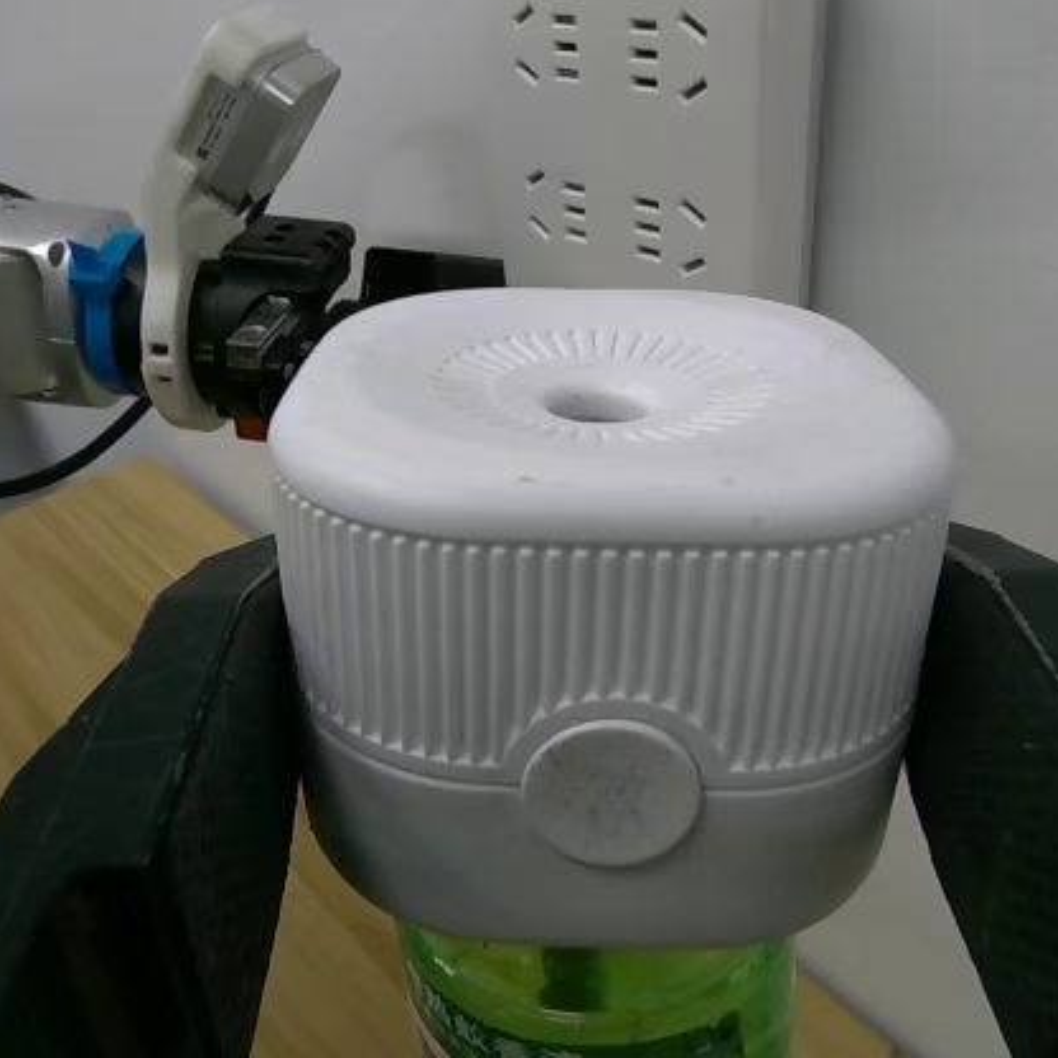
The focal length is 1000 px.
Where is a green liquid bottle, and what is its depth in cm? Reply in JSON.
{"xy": [489, 1000], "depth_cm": 8.4}
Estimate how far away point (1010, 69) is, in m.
0.195
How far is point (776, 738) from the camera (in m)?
0.071
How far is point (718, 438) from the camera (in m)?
0.073
